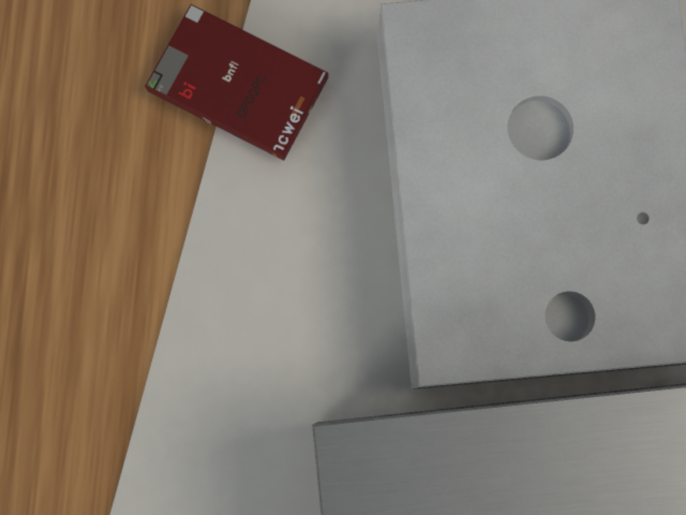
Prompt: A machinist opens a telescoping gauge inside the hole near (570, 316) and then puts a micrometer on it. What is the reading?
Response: 0.019 m

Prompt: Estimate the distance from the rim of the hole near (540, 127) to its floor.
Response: 0.007 m

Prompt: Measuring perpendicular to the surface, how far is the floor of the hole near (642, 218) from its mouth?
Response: 0.003 m

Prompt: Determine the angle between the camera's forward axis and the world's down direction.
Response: 8°

